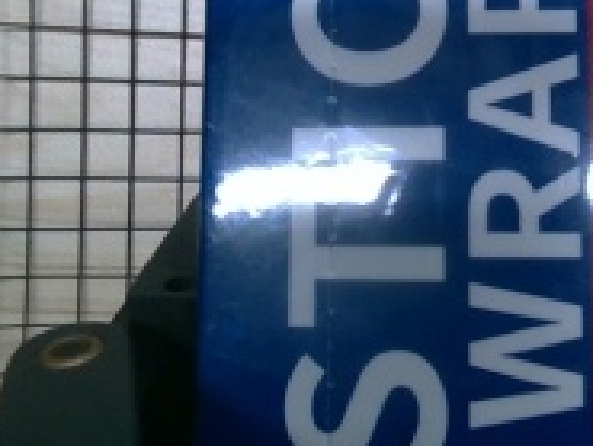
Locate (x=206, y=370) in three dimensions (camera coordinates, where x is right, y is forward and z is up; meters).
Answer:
(-0.009, 0.071, -0.014)

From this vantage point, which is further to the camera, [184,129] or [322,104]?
[184,129]

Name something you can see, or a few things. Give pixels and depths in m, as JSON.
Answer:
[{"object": "long blue plastic wrap box", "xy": [469, 190], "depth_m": 0.067}]

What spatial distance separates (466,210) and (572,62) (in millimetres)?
18

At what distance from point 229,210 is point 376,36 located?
0.075 ft

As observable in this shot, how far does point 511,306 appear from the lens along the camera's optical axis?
2.63 inches

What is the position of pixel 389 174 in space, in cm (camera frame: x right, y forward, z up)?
(0.9, 6.8, 0.5)

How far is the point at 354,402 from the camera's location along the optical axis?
0.224 feet

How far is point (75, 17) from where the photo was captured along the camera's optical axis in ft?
0.61

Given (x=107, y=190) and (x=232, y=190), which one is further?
(x=107, y=190)

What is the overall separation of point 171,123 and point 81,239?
39 millimetres

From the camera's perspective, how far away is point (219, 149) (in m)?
0.07

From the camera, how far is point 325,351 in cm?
6.9

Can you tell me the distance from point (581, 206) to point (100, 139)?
14.9 centimetres

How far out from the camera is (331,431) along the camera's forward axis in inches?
2.70

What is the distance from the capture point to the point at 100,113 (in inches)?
7.47

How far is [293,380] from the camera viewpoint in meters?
0.07
